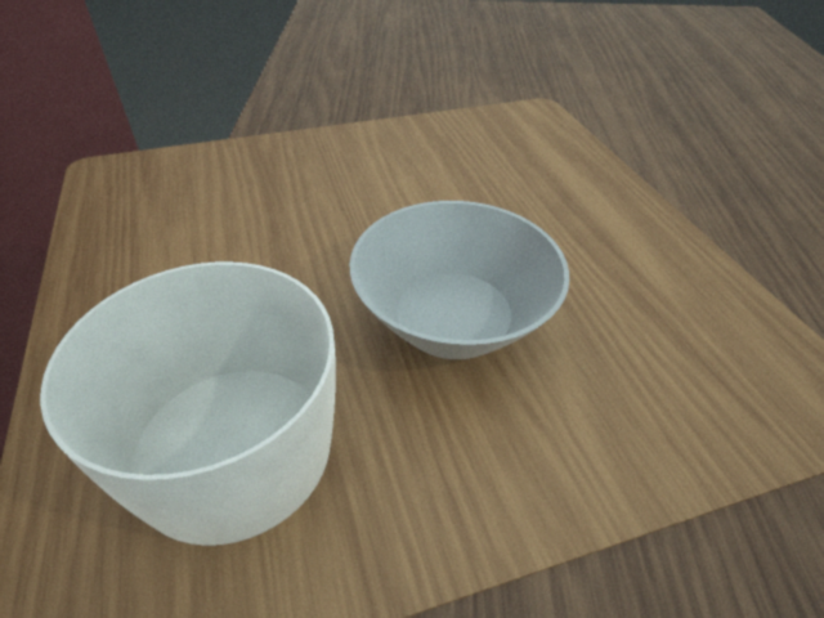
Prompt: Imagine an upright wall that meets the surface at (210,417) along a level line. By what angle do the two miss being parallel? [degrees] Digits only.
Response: 90

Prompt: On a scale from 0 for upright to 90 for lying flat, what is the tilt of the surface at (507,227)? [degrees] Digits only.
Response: 28

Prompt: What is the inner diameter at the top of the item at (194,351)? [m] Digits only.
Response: 0.11

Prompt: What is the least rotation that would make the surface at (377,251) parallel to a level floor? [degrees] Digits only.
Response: 60

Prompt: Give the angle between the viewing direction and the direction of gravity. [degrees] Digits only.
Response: 45

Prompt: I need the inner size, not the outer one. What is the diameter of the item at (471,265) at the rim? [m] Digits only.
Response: 0.12

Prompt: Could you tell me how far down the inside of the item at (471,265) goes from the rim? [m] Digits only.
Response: 0.04

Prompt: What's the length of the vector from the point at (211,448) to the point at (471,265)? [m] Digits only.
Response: 0.19

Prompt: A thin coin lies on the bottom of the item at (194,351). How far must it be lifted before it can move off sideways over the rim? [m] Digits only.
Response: 0.07

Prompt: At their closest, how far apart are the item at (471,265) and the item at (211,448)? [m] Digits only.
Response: 0.03

